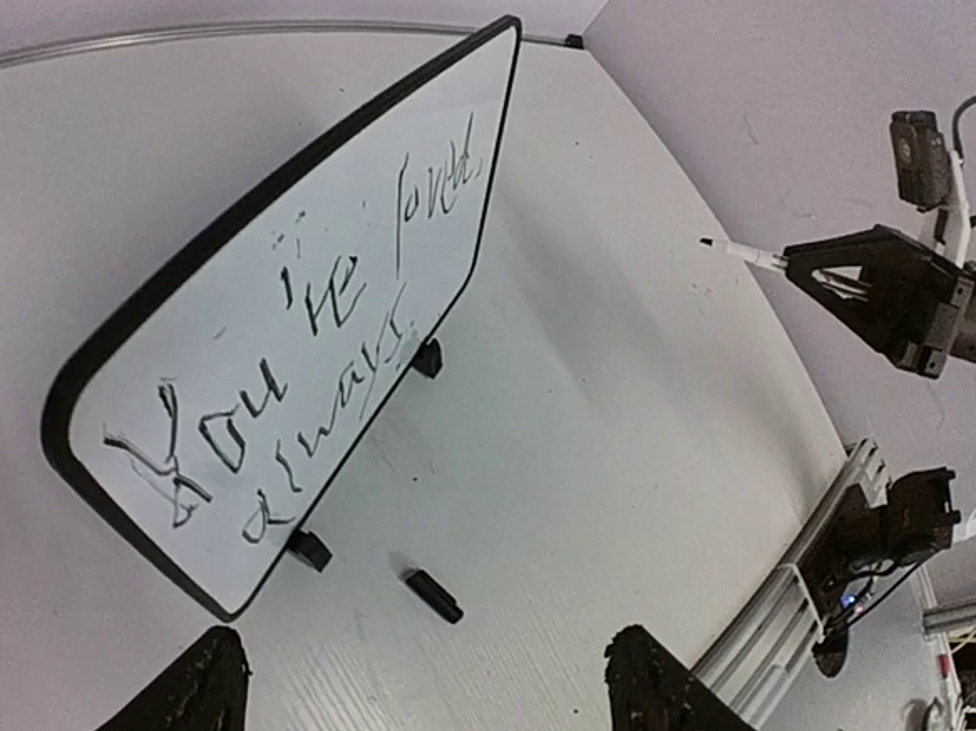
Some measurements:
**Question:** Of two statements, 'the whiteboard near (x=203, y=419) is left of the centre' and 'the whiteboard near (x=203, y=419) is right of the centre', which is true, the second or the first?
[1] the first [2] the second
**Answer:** [1] the first

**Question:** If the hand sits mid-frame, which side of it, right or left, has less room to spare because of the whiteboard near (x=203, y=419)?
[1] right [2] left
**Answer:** [2] left

